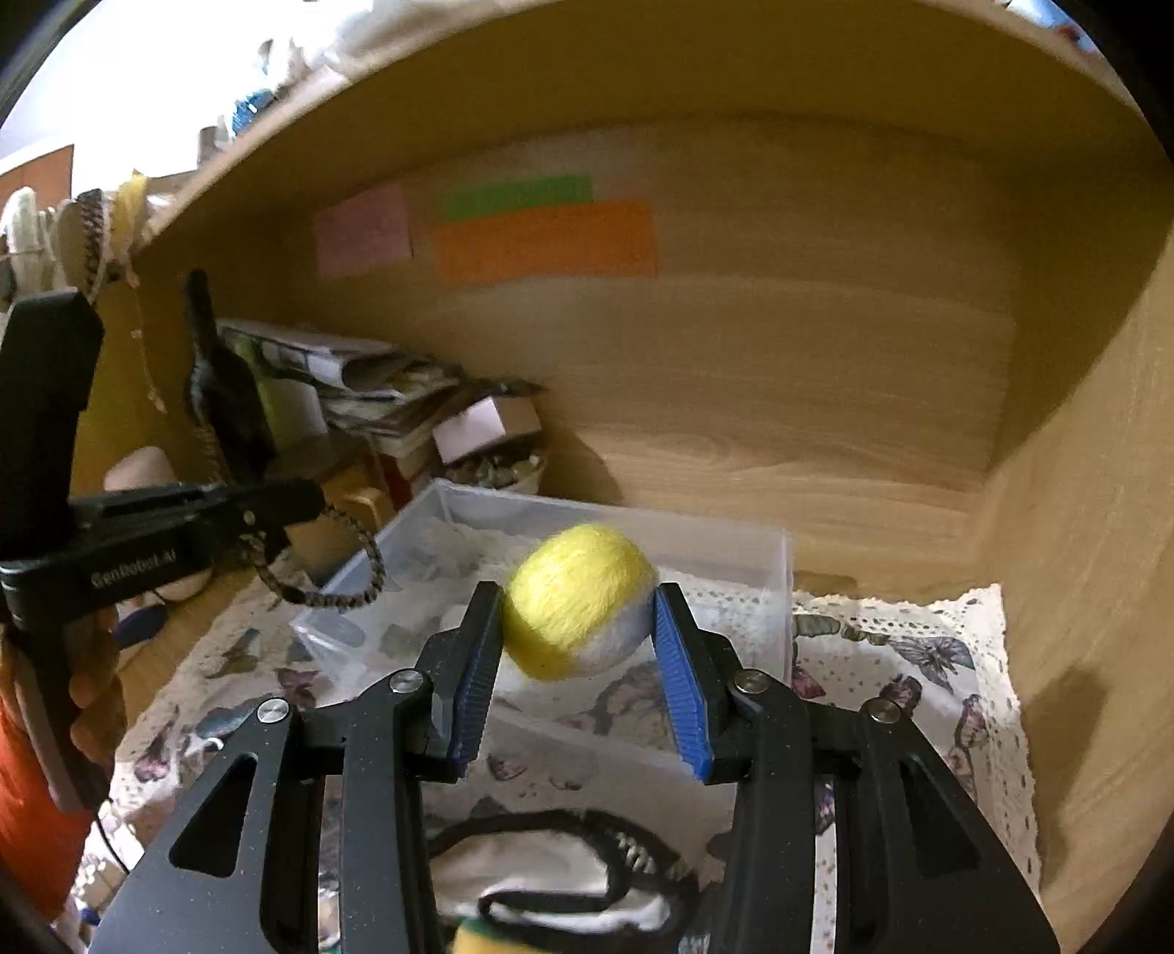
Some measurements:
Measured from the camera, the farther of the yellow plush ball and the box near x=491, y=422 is the box.
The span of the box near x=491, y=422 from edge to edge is 39 mm.
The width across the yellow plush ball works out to 44 mm.
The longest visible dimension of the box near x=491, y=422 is 94 mm.
